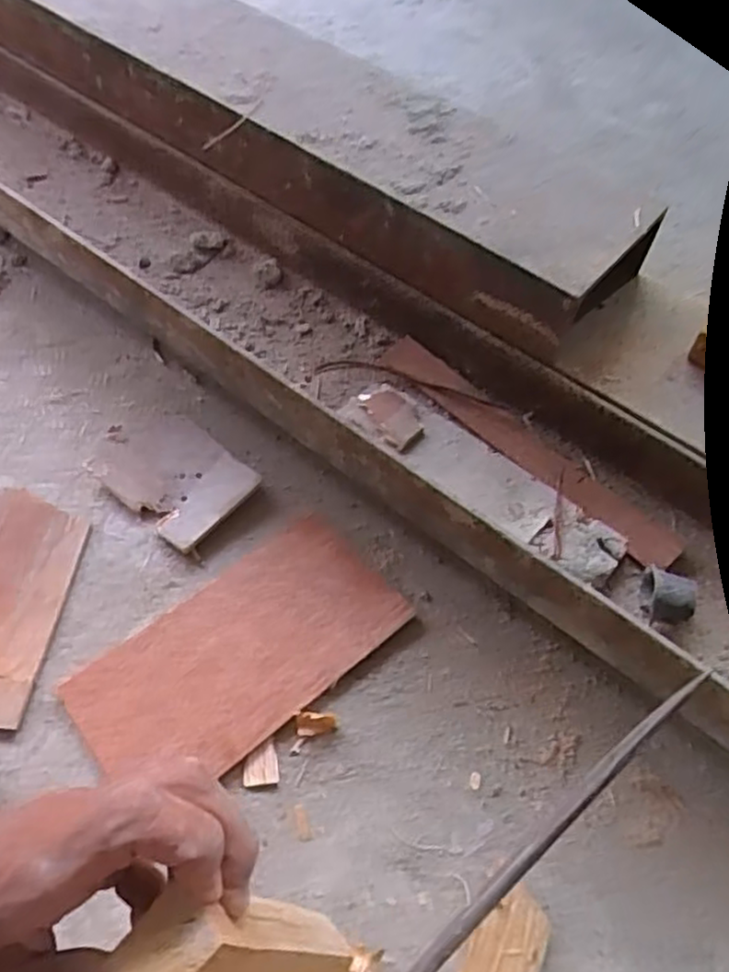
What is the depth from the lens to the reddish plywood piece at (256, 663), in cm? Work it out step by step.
Edge pixels: (96, 761), (375, 570)
True size parallel to the image plane: about 20.4 cm
Size in pixels = sqrt((375 - 96)^2 + (761 - 570)^2) = 338 px
Focal length: about 720 px
Distance = focal length * true size / size in pixels = 720 * 20.4 / 338 = 43.5 cm
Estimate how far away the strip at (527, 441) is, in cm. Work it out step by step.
Edge pixels: (390, 347), (674, 560)
True size parallel to the image plane: about 23.2 cm
Size in pixels = sqrt((674 - 390)^2 + (560 - 347)^2) = 355 px
Distance = focal length * true size / size in pixels = 720 * 23.2 / 355 = 47.1 cm
